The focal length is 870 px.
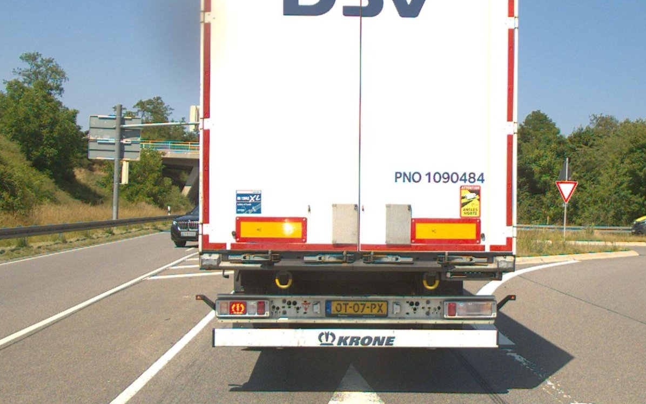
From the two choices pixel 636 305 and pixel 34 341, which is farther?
pixel 636 305

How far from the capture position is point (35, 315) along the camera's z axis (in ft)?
40.0

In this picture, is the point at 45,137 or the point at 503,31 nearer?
the point at 503,31

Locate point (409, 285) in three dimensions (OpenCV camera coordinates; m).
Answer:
(0.92, 0.85, 9.18)

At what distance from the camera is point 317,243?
6955 millimetres

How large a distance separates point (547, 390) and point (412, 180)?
2.07 m

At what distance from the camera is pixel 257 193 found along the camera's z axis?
291 inches

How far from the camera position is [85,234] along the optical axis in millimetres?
35330

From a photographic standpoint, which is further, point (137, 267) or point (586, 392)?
point (137, 267)

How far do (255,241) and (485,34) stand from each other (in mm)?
2564

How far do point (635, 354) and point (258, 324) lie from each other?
13.4 feet

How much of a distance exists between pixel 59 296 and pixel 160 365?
266 inches

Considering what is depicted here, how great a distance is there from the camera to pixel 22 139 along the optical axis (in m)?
71.8

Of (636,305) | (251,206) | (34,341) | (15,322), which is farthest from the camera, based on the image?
(636,305)

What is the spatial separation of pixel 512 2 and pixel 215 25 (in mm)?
2417

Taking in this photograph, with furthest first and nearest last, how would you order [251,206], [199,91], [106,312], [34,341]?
[106,312], [34,341], [251,206], [199,91]

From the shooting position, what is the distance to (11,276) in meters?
18.7

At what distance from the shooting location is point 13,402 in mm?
6916

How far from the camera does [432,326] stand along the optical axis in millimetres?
9337

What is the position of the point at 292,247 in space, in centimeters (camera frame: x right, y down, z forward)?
(-24, 34, 695)

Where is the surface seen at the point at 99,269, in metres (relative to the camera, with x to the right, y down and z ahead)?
(-5.26, 1.51, 20.74)

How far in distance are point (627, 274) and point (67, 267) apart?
13871 millimetres

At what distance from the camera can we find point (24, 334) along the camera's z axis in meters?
10.4
